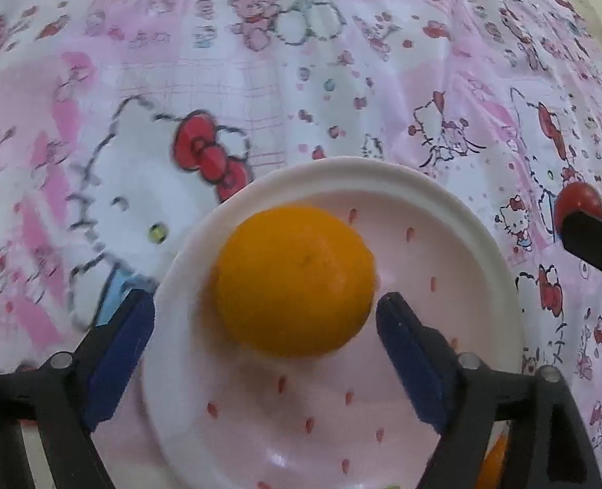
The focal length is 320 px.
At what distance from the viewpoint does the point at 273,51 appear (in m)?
0.181

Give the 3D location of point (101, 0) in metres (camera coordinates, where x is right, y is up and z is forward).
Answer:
(-0.142, 0.176, 0.148)

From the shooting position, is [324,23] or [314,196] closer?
[314,196]

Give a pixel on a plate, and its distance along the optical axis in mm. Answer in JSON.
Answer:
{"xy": [460, 209], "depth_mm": 167}

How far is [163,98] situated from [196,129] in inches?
1.19

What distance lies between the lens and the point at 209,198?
15.7 cm

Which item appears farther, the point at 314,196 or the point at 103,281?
the point at 314,196

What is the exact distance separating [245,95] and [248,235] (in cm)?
9.9

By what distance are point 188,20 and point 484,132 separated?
23.6 centimetres

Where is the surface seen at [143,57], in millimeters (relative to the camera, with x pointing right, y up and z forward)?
(-97, 116, 158)

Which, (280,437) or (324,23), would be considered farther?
(324,23)

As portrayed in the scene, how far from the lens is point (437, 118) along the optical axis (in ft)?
0.654

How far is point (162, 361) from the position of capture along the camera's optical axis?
0.391ft

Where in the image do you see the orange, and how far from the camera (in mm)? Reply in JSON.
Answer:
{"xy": [295, 280], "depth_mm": 112}

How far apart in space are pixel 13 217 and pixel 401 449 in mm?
238

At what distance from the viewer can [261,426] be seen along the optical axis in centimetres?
13.8

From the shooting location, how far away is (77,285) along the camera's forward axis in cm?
12.0

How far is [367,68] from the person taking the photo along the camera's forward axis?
0.187m

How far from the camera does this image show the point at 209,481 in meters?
0.109
